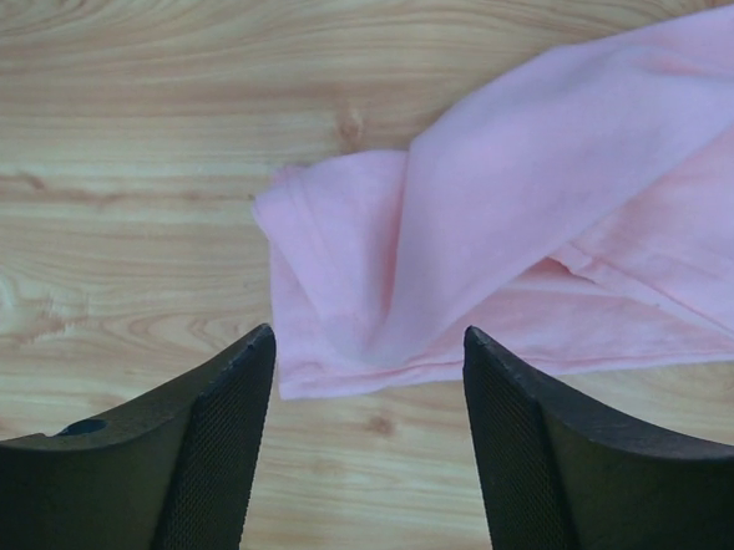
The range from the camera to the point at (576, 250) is 10.3 inches.
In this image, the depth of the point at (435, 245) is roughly 10.0 inches.
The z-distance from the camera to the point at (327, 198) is 10.6 inches.
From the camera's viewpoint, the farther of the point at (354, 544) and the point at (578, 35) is the point at (354, 544).
